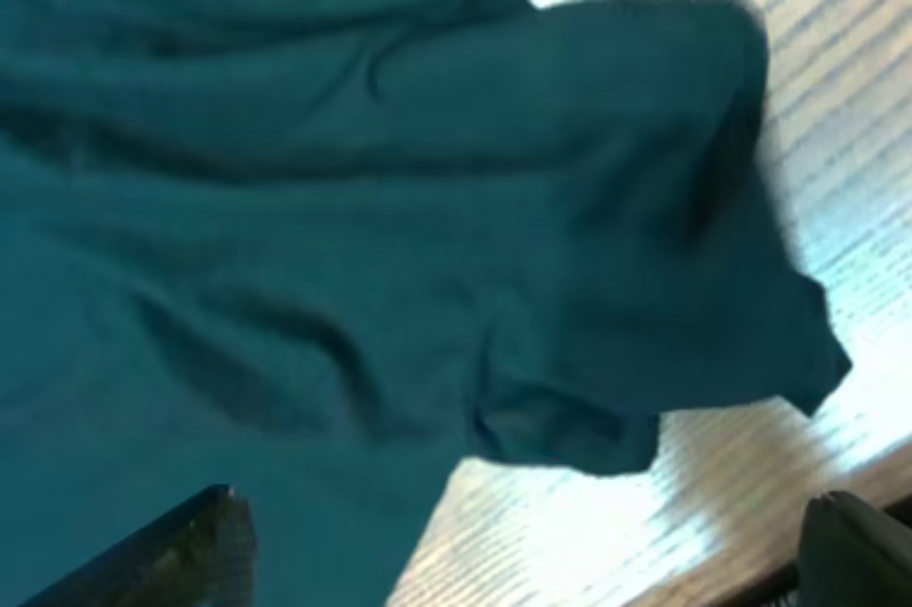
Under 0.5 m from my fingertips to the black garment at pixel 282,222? yes
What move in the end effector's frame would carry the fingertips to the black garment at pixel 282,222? left by 0.092 m; down by 0.042 m; forward by 0.196 m
